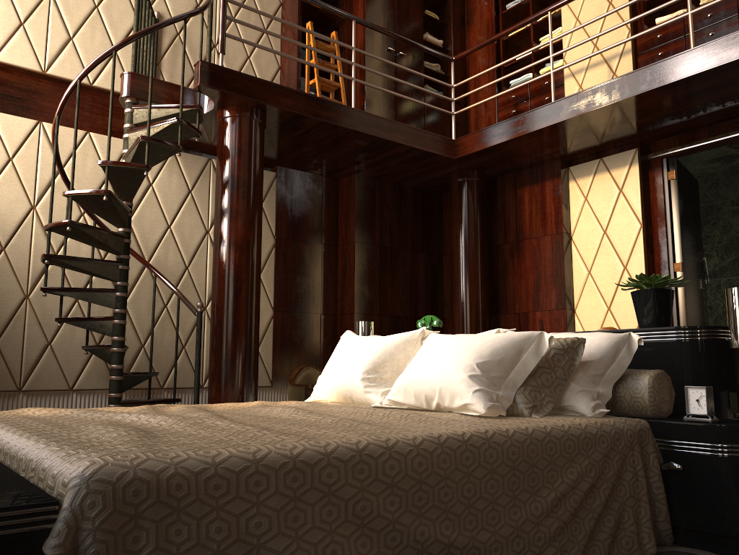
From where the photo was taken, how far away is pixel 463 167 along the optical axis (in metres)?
5.40

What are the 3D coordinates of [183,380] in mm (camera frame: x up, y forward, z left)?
(-749, 4660, 1353)

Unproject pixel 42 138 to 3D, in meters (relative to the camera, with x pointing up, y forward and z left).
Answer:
(0.92, 4.25, 2.17)

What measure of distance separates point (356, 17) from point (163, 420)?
3914 millimetres

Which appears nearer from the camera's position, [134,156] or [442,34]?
[134,156]

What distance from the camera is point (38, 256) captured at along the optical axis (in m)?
4.15

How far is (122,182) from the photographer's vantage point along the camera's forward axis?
377cm

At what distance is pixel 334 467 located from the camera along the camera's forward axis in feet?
3.89

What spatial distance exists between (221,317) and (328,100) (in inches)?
65.8

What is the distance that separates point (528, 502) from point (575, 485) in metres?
0.18

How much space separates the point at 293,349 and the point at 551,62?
116 inches

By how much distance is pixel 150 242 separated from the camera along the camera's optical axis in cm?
462

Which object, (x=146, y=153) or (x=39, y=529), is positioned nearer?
(x=39, y=529)

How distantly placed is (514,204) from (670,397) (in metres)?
3.58

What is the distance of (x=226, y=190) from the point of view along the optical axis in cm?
407

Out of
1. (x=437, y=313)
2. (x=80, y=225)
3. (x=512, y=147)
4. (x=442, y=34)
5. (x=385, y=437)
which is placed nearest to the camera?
(x=385, y=437)

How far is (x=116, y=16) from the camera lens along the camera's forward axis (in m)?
4.65

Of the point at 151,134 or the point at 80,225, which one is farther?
the point at 151,134

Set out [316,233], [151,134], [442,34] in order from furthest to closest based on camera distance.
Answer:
[442,34], [316,233], [151,134]

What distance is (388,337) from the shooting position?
92.9 inches

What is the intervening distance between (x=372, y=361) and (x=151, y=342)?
2.47m

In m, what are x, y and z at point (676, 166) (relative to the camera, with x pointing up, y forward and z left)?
(0.81, 4.69, -2.25)

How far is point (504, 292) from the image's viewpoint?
5499mm
